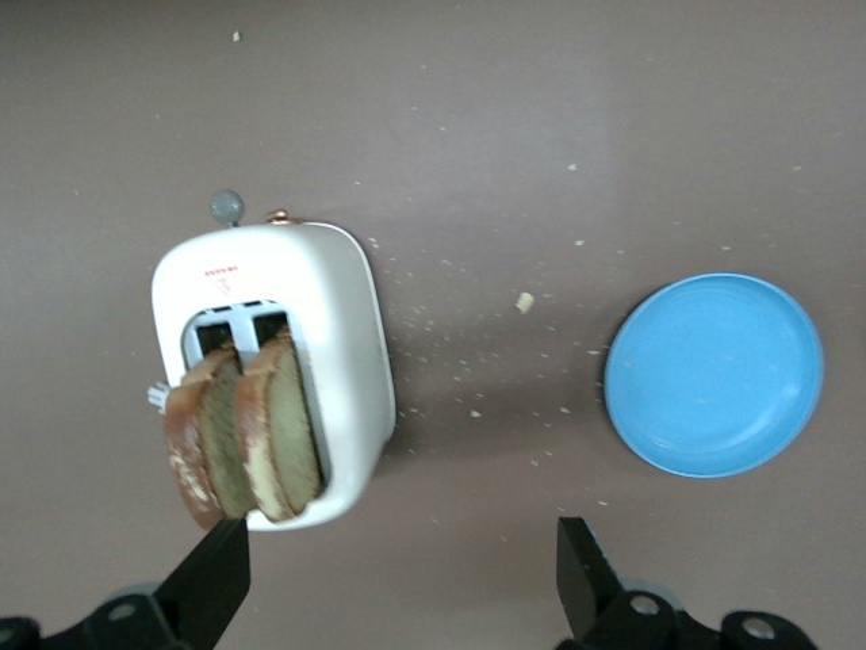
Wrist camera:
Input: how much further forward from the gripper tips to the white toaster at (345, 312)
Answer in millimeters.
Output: About 225 mm.
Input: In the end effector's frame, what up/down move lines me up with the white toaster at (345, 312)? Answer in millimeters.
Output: Shift 57 mm up.
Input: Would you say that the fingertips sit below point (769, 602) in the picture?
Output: No.
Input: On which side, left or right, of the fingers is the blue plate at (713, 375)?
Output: It's right for the blue plate at (713, 375).
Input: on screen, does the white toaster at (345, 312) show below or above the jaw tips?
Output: In the photo, the white toaster at (345, 312) is above the jaw tips.
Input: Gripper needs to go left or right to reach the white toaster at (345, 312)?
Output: The answer is left.
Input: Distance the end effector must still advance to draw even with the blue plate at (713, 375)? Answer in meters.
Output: Estimated 0.344 m.
